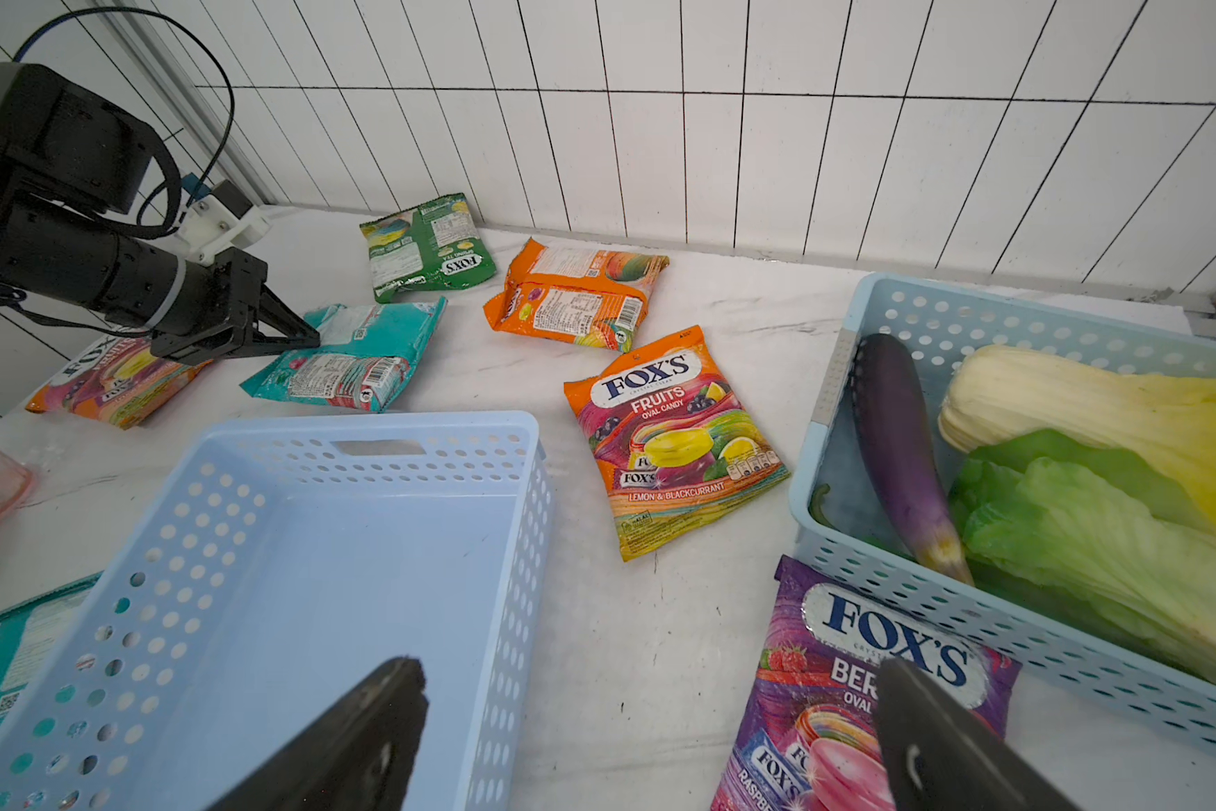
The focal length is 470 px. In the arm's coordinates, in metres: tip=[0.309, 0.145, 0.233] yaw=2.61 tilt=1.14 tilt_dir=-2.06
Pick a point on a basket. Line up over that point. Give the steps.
Basket: at (335, 543)
Going straight down, the gripper lands at: (684, 771)
Gap right in the image ≈ -0.263 m
Gap up in the image ≈ 0.133 m
Image right, in the arm's axes = (cos(yaw), sin(yaw)) = (cos(2.61), sin(2.61)) = (-0.862, 0.507)
Image up, in the arm's axes = (-sin(yaw), cos(yaw)) = (-0.507, -0.862)
Move = gap right * image right + gap up * image up = -0.263 * (-0.862, 0.507) + 0.133 * (-0.507, -0.862) = (0.159, -0.248) m
Goal = tip + move = (0.309, 0.145) + (0.159, -0.248) = (0.468, -0.103) m
Length of the move = sqrt(0.159^2 + (-0.248)^2) = 0.295 m
Lined up to begin with (within 0.02 m)? 0.295 >= 0.02, so no
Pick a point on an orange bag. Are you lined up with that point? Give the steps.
Orange bag: at (577, 293)
Going straight down, the gripper lands at: (684, 771)
Gap right in the image ≈ -0.090 m
Gap up in the image ≈ 0.361 m
Image right, in the arm's axes = (cos(yaw), sin(yaw)) = (cos(2.61), sin(2.61)) = (-0.862, 0.507)
Image up, in the arm's axes = (-sin(yaw), cos(yaw)) = (-0.507, -0.862)
Move = gap right * image right + gap up * image up = -0.090 * (-0.862, 0.507) + 0.361 * (-0.507, -0.862) = (-0.105, -0.357) m
Goal = tip + move = (0.309, 0.145) + (-0.105, -0.357) = (0.204, -0.212) m
Length of the move = sqrt((-0.105)^2 + (-0.357)^2) = 0.372 m
Lined up (within 0.02 m)? 0.372 >= 0.02, so no
